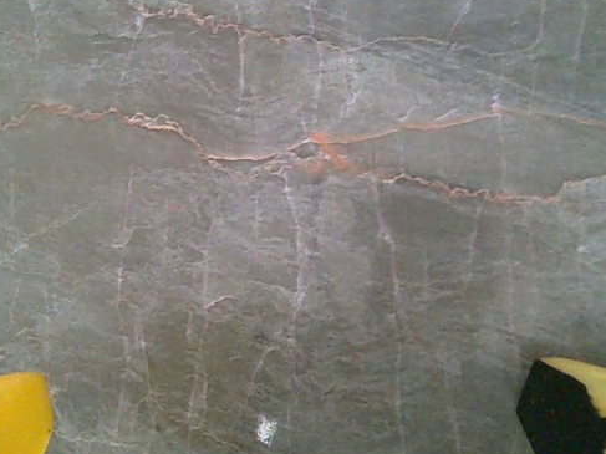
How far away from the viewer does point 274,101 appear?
10.8cm

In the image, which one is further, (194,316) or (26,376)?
(194,316)

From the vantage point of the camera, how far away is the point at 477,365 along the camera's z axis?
9.9cm

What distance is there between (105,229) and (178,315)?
2.8cm

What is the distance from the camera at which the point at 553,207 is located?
0.10 meters

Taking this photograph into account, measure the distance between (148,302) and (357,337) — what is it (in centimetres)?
4.9

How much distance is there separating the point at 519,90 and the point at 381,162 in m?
0.03

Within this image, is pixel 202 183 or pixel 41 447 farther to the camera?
pixel 202 183

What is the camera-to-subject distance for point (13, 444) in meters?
0.08

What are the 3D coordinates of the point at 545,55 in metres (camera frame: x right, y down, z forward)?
(0.048, -0.034, 0.096)

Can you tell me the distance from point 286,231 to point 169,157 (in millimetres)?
33

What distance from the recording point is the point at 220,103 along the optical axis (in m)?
0.11

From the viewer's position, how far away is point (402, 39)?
102 mm

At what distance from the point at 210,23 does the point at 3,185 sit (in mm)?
69

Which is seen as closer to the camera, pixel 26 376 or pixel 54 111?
pixel 26 376

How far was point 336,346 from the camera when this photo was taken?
4.14 inches

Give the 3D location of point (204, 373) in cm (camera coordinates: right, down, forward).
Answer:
(-2.2, 3.3, 11.1)

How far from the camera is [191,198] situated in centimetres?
11.2

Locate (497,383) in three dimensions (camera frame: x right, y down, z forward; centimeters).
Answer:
(3.8, 3.1, 9.8)

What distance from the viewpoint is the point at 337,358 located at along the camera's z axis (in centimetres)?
10.5

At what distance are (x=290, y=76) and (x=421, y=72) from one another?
0.03m
